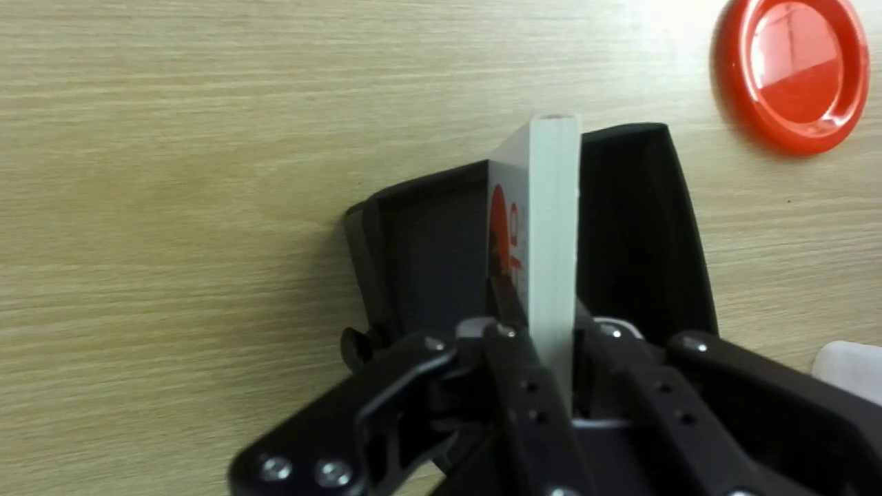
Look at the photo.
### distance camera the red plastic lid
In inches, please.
I'd estimate 14.8 inches.

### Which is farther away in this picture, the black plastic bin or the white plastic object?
The white plastic object is the farther one.

